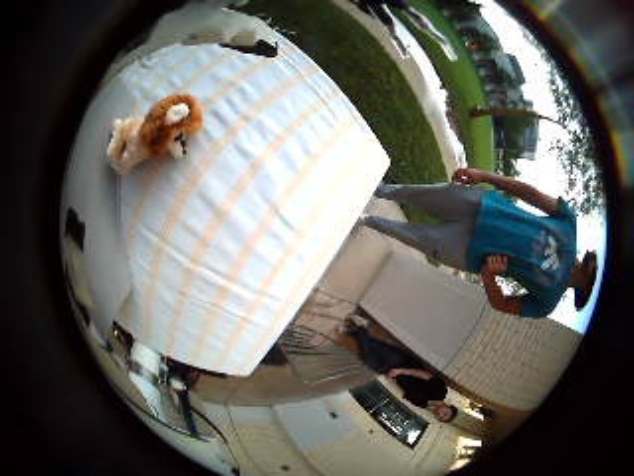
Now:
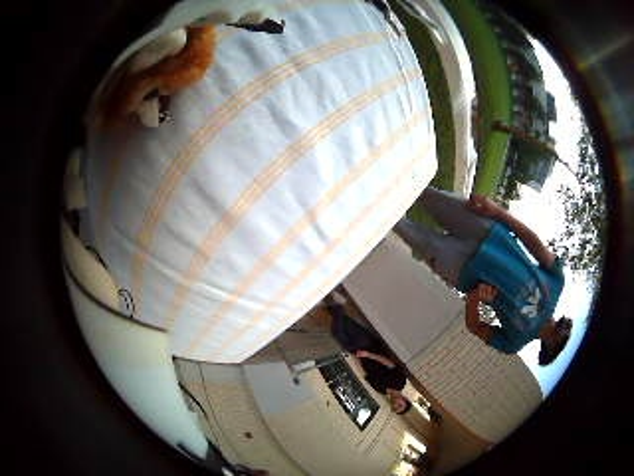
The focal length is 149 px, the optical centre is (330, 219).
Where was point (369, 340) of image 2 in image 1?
[400, 356]
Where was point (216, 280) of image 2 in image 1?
[213, 264]
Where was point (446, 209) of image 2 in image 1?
[433, 199]
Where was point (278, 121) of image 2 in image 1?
[241, 153]
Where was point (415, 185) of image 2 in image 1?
[367, 176]
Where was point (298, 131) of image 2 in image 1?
[253, 156]
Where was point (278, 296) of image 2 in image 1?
[265, 284]
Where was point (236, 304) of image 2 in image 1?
[232, 292]
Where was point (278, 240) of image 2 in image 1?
[254, 229]
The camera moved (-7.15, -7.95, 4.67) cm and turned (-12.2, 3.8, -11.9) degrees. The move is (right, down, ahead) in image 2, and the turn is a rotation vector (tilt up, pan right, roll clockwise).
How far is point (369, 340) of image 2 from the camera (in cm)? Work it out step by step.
Match in image 1: (400, 356)
Lens distortion: too large to triangulate
Estimated depth: about 126.0 cm
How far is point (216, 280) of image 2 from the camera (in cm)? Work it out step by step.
Match in image 1: (213, 264)
Lens distortion: too large to triangulate
Estimated depth: about 13.8 cm
